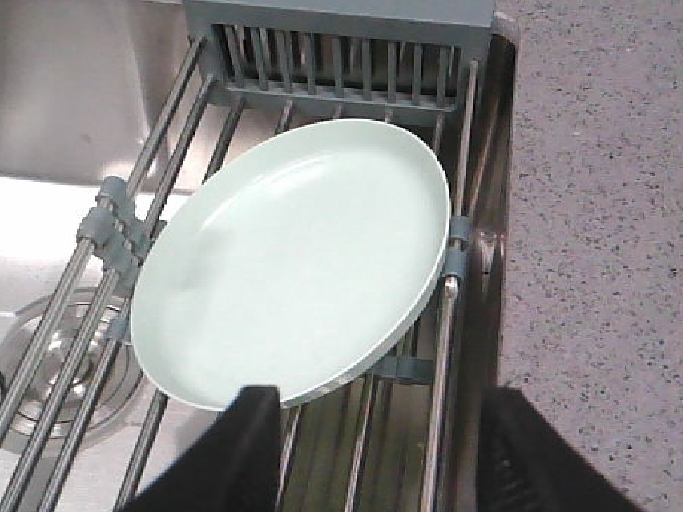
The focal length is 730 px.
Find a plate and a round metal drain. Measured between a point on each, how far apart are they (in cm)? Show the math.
Plate: pixel (293, 268), depth ~ 38.9 cm
Round metal drain: pixel (122, 383), depth ~ 58.9 cm
Offset in the image plane ~ 18.9 cm
Depth offset = 58.9 - 38.9 = 20.0 cm
Straight-line distance = sqrt(offset in the image plane**2 + depth offset**2) = sqrt(18.9**2 + 20.0**2) = 27.5 cm
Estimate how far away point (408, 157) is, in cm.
39.1
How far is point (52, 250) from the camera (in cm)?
58.8
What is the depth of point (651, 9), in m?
0.45
